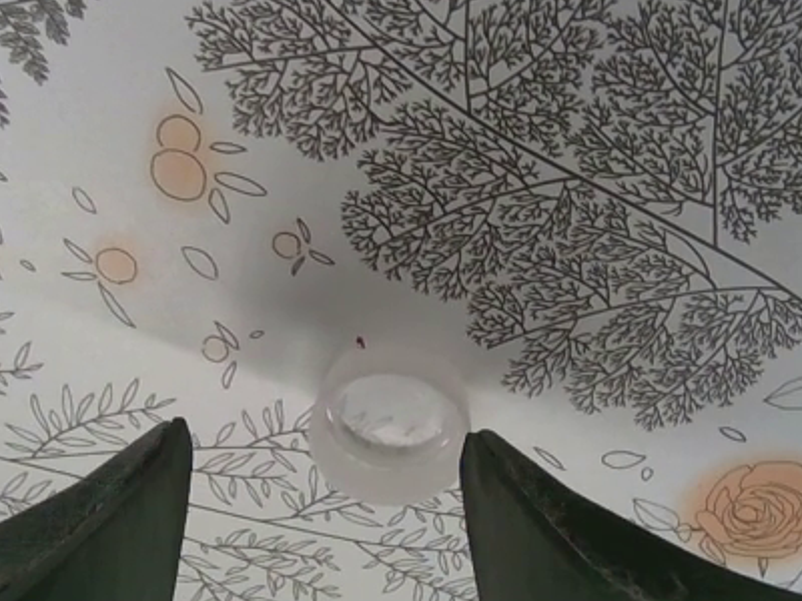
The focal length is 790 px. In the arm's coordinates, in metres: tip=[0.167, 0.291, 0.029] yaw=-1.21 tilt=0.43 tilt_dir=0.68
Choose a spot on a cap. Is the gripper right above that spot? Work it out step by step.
Cap: at (385, 437)
Going straight down, the gripper lands at: (339, 387)
Offset right in the image ≈ 0.010 m
Offset up in the image ≈ -0.012 m
Image right, in the arm's axes = (cos(yaw), sin(yaw)) = (cos(-1.21), sin(-1.21)) = (0.353, -0.936)
Image up, in the arm's axes = (-sin(yaw), cos(yaw)) = (0.936, 0.353)
Move = offset right * image right + offset up * image up = 0.010 * (0.353, -0.936) + (-0.012) * (0.936, 0.353) = (-0.008, -0.014) m
Goal = tip + move = (0.167, 0.291) + (-0.008, -0.014) = (0.159, 0.277) m
Length of the move = sqrt((-0.008)^2 + (-0.014)^2) = 0.016 m
Lined up (within 0.02 m)? 0.016 < 0.02, so yes
